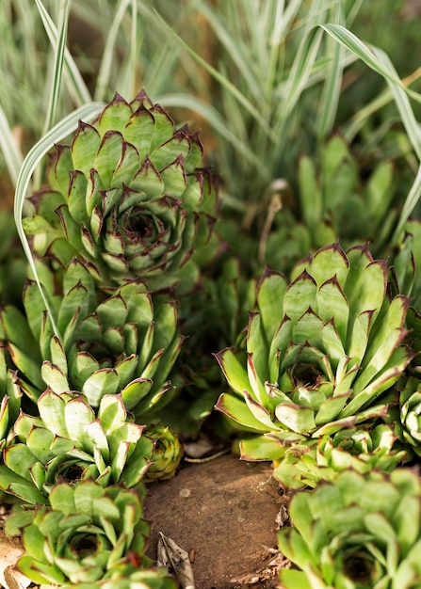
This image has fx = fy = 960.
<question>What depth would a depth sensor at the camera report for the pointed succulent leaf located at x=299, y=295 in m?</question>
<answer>About 0.40 m.</answer>
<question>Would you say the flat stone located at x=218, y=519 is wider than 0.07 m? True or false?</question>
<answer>False.</answer>
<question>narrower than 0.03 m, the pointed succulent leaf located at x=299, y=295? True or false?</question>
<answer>True.</answer>
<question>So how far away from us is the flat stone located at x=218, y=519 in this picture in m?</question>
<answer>About 0.40 m.</answer>
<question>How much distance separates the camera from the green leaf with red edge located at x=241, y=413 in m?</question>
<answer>About 0.40 m.</answer>
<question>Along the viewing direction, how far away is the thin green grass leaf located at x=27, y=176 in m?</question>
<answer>About 0.40 m.</answer>
